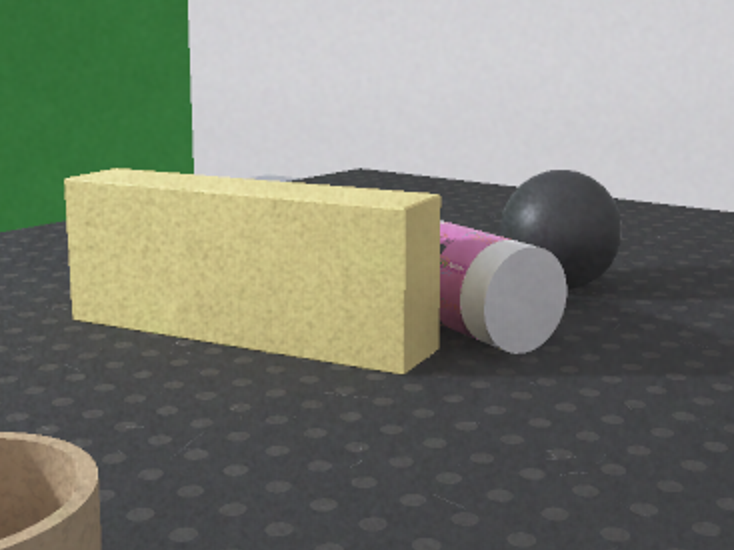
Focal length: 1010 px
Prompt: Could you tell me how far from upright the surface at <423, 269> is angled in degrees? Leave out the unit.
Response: 0

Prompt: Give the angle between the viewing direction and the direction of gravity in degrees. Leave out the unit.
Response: 76

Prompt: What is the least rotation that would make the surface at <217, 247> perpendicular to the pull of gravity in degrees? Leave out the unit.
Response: 90

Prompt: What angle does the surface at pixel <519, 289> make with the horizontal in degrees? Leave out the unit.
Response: 90

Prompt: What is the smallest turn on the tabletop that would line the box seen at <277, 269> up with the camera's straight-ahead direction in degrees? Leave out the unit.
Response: 63

